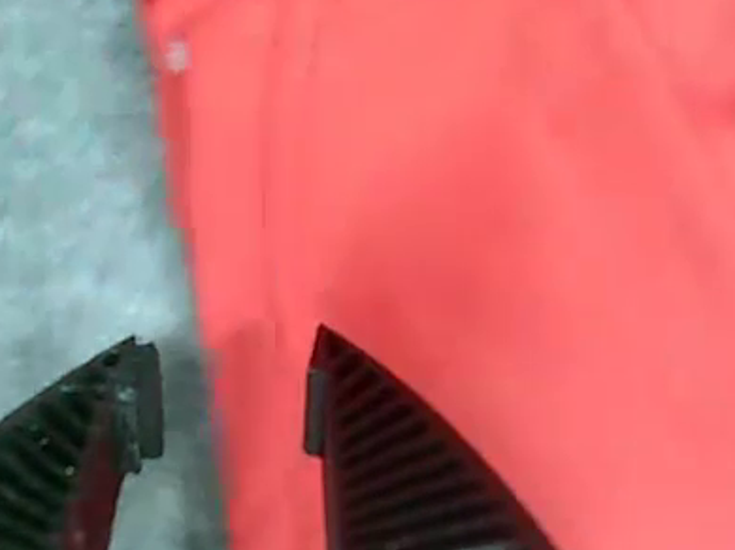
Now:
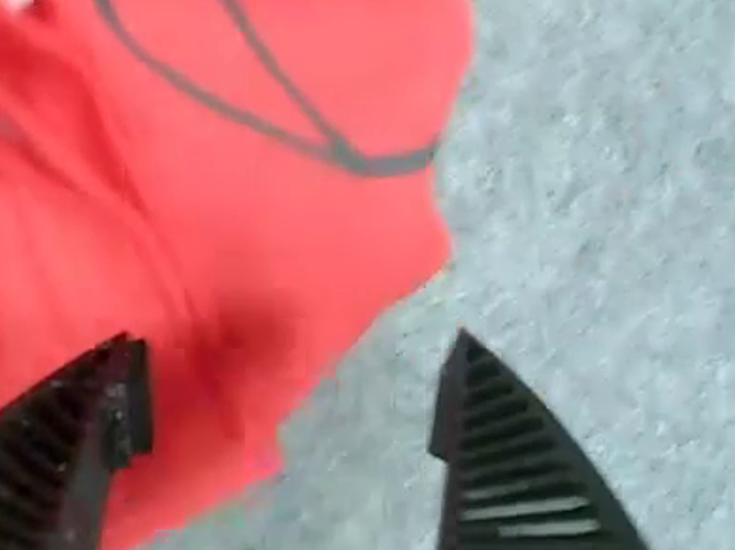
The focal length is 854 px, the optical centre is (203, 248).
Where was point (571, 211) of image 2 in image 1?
out of view
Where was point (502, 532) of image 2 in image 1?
on the gripper
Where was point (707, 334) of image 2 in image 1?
out of view
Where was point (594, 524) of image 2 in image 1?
on the gripper
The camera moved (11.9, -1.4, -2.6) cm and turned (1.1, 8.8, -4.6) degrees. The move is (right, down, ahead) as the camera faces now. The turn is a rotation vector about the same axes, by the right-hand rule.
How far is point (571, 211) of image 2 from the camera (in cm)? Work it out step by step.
Same point in image 1: out of view, so can't triangulate
Depth ~ 20.5 cm
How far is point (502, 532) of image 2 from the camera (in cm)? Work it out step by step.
Same point in image 1: it moves with the camera, so can't triangulate
Depth ~ 9.4 cm
